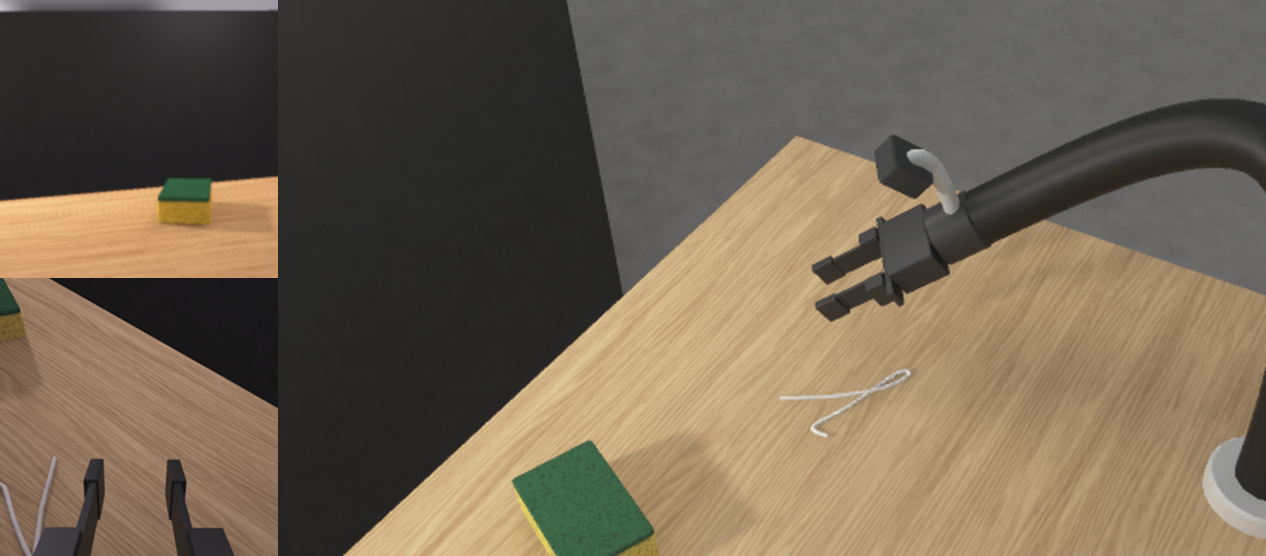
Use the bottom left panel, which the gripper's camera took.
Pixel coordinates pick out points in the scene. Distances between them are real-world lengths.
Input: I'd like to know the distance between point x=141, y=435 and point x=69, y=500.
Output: approximately 89 millimeters
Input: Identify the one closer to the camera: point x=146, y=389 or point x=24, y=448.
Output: point x=24, y=448
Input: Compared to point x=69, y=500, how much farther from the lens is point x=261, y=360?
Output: approximately 438 millimeters
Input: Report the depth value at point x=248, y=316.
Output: approximately 594 millimeters
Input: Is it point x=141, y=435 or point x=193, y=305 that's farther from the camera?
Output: point x=193, y=305
